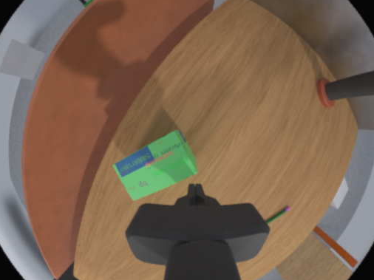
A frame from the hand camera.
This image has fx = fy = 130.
Say the depth of the box at (157, 165).
(1) 119 mm
(2) 170 mm
(3) 242 mm
-> 2
What is the distance between the box at (157, 165) and point (244, 99), measured point to point?
(1) 441 mm
(2) 204 mm
(3) 950 mm
-> 2
When you look at this photo, can you tell me which of the two, point (67, 206) or point (151, 146), is positioned farther away from the camera that took it?
(1) point (151, 146)
(2) point (67, 206)
-> 2
How far is point (121, 220) from where the picture was taken?
(1) 438 mm
(2) 271 mm
(3) 708 mm
(4) 1145 mm
-> 2
What is the depth value of the pencil at (277, 215)?
(1) 247 mm
(2) 430 mm
(3) 142 mm
-> 1
From this vantage point, how far off is point (247, 200)?
(1) 254 mm
(2) 430 mm
-> 1
How far away from the viewer does point (244, 99) sit?
(1) 240 mm
(2) 127 mm
-> 1
